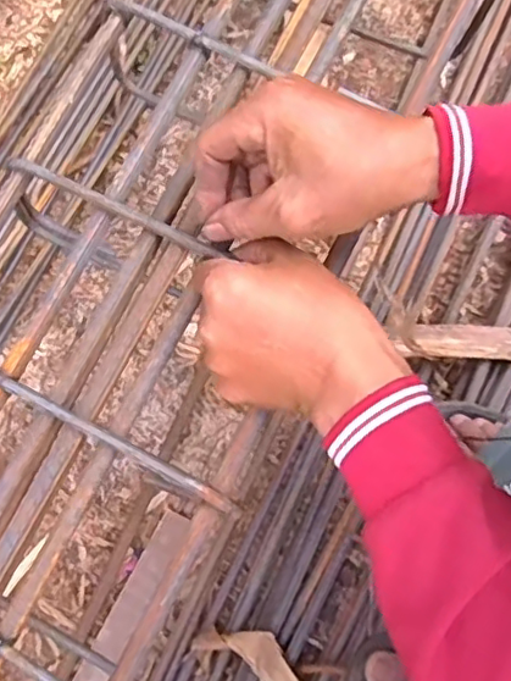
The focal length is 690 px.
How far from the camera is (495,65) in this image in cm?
75.5

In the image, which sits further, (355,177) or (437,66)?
(437,66)

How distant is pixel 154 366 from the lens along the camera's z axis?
0.41 m

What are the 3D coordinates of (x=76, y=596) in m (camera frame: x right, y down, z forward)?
(-0.168, 0.238, 0.616)

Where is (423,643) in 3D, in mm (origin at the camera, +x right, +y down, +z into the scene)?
(70, 131, 311)

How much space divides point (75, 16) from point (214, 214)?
0.44 metres

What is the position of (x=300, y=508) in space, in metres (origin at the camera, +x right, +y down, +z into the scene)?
(0.037, 0.154, 0.641)

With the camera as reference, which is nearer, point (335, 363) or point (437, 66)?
point (335, 363)

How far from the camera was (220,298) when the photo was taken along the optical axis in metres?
0.36

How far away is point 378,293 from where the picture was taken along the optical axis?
0.63 meters

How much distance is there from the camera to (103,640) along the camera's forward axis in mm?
590

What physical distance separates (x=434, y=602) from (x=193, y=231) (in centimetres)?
24.4

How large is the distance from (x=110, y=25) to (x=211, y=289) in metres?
0.23

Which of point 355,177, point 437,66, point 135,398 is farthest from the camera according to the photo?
point 437,66

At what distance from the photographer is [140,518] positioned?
2.095 feet

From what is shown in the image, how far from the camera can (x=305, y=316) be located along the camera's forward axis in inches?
14.08

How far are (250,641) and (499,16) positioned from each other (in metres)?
0.66

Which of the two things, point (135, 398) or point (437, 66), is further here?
point (437, 66)

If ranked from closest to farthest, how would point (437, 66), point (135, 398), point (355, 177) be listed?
point (355, 177) → point (135, 398) → point (437, 66)

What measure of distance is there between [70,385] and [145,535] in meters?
0.28

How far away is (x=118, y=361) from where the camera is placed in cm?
40.7

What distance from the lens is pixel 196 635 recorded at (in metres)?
0.59

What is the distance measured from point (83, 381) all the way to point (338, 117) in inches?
8.12
